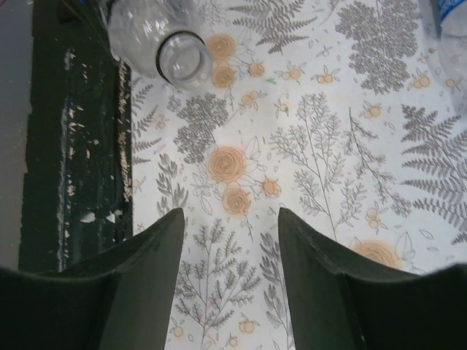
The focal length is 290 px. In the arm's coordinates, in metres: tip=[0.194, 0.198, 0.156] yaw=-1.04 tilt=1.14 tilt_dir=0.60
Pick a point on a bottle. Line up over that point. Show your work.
Bottle: at (153, 36)
Spot straight below the gripper: (253, 234)
Gap right in the picture ≈ -0.040 m
Gap up in the picture ≈ 0.095 m
Picture right, in the arm's axes = (cos(yaw), sin(yaw)) = (cos(-1.04), sin(-1.04)) = (0.506, -0.862)
Picture up, in the arm's axes = (-sin(yaw), cos(yaw)) = (0.862, 0.506)
Move = gap right * picture right + gap up * picture up = -0.040 * (0.506, -0.862) + 0.095 * (0.862, 0.506) = (0.062, 0.083) m
New position = tip + move = (0.194, 0.198) + (0.062, 0.083) = (0.256, 0.281) m
Length of the move = sqrt(0.062^2 + 0.083^2) = 0.104 m
Lined up before moving (within 0.02 m)? 0.104 >= 0.02, so no
